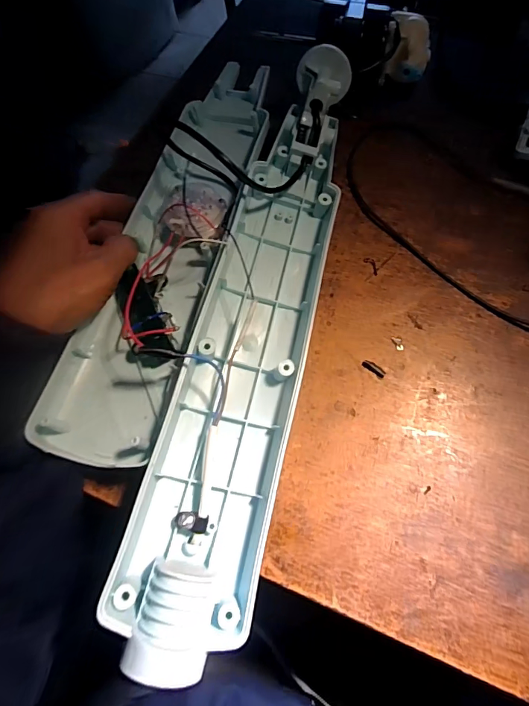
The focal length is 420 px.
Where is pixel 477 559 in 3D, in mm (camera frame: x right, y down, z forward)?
(141, 131, 288)

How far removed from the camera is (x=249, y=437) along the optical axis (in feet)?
1.04

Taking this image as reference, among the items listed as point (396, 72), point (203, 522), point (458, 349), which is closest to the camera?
point (203, 522)

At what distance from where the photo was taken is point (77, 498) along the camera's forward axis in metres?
0.32

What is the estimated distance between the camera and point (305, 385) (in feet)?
1.08

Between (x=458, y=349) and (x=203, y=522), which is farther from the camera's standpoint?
(x=458, y=349)

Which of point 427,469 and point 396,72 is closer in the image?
point 427,469

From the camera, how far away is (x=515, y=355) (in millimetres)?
319

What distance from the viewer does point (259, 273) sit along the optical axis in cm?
34.8

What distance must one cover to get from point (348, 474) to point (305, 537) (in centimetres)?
4.9

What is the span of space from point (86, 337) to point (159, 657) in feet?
0.65

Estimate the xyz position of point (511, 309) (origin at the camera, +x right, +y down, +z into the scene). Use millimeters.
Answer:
(209, -38, 331)

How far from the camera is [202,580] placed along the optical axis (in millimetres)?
273

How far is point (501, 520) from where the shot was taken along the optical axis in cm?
29.3

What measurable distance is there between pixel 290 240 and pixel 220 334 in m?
0.10

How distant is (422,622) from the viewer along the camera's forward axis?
283 millimetres

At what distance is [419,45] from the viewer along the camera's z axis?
34.4cm

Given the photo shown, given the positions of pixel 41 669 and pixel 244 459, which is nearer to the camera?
pixel 244 459

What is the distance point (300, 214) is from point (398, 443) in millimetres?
210

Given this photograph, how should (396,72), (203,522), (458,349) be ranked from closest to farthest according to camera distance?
(203,522)
(458,349)
(396,72)

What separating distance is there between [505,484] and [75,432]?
303 mm

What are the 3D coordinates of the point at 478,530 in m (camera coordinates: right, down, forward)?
(0.146, 0.115, 0.292)

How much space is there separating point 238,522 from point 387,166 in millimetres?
335
